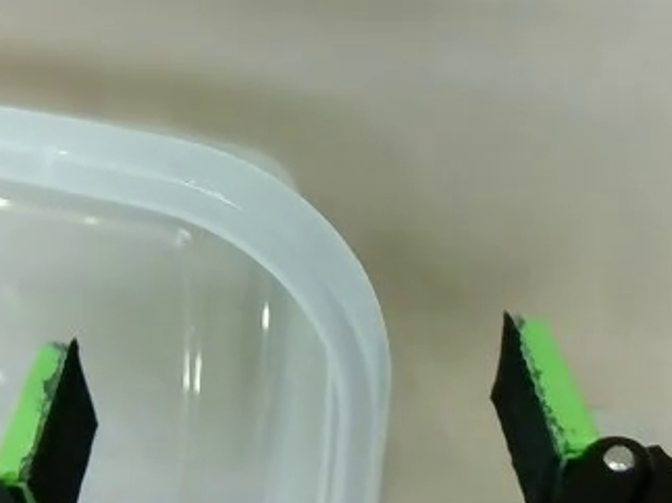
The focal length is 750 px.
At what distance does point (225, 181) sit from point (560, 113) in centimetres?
8.5

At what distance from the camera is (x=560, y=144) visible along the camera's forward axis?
18.1cm

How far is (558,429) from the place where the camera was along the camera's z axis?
11.4 cm

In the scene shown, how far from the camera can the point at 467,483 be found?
21.7 centimetres

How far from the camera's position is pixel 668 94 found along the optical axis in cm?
17.5

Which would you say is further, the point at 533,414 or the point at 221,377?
the point at 221,377

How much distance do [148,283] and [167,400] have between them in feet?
0.12

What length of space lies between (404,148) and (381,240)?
0.95 inches

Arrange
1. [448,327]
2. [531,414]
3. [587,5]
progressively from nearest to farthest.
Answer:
1. [531,414]
2. [587,5]
3. [448,327]

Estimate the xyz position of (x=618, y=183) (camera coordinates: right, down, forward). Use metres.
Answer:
(0.073, -0.016, 0.184)

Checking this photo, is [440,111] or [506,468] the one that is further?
[506,468]

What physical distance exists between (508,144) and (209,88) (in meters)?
0.07

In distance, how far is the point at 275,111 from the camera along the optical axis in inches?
7.11

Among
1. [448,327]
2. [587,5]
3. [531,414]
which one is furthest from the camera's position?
[448,327]

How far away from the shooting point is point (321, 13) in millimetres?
172

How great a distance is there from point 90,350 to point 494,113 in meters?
0.13

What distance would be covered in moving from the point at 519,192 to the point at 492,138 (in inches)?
0.62

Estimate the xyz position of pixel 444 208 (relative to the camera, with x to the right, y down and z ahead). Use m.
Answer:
(0.027, -0.010, 0.188)

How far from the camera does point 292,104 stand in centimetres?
18.0

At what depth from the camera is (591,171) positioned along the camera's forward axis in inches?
7.21

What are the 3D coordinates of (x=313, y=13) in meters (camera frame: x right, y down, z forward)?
(-0.005, -0.056, 0.172)

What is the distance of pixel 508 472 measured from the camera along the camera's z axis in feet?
0.71
